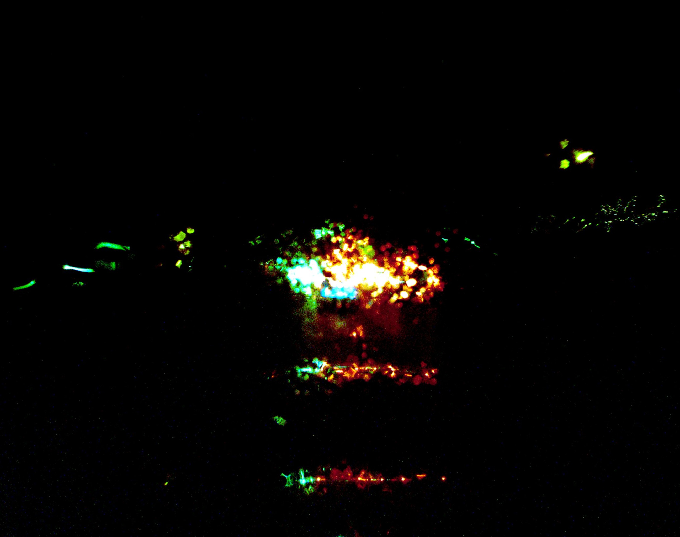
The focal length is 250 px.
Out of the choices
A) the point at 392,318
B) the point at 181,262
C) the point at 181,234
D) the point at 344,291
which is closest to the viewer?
the point at 392,318

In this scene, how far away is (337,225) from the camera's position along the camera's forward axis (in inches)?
1150

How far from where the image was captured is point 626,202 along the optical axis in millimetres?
16136

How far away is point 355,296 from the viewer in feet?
31.8

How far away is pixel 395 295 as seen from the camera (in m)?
10.8

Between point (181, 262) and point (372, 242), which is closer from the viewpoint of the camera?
point (181, 262)

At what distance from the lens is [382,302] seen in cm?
1069

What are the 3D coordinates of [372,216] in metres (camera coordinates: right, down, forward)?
(5.92, -10.61, 54.73)

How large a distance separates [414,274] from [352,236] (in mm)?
45355

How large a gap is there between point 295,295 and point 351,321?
5.47m

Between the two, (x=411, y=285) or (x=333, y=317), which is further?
(x=411, y=285)

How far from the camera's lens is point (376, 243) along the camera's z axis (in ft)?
182

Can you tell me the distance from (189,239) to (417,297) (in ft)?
89.2

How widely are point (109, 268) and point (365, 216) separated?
1685 inches

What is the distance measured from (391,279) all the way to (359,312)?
2318 mm

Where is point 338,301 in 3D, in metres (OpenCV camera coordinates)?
(-0.26, 1.31, 9.62)

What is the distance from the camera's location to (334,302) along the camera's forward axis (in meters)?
9.72

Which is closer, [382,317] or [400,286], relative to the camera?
[382,317]

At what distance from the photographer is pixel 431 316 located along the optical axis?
25.0ft

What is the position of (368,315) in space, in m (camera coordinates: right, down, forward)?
(0.75, 1.51, 8.04)

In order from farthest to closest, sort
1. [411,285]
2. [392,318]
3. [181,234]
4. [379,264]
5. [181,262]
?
[379,264] → [181,262] → [181,234] → [411,285] → [392,318]

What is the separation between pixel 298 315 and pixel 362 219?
4852cm

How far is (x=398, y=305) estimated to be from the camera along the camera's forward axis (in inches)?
412
